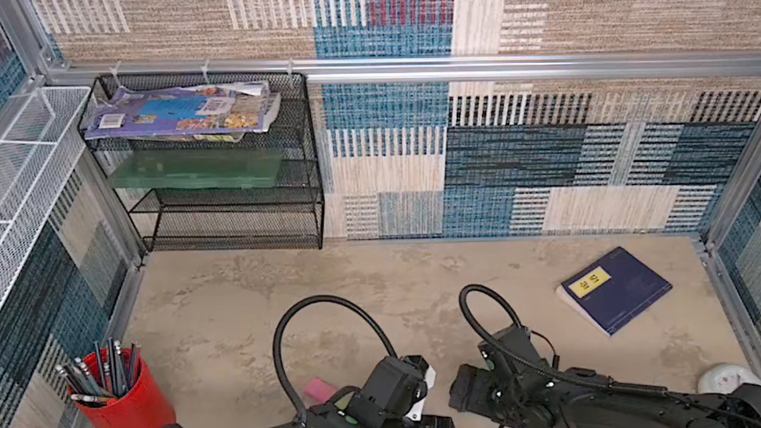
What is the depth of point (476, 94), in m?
1.028
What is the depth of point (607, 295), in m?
1.135
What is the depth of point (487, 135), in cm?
109.1
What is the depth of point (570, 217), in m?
1.246
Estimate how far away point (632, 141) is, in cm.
110.8
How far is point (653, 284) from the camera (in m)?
1.151
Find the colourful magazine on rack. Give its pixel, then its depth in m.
(224, 111), 0.843 m
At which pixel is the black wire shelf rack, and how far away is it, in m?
(195, 161), 1.039 m
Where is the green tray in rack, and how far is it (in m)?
(217, 169), 1.026 m
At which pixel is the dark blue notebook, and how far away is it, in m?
(617, 287), 1.148 m
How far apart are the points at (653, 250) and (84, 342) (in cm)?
110.2
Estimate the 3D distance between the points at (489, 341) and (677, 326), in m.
0.543
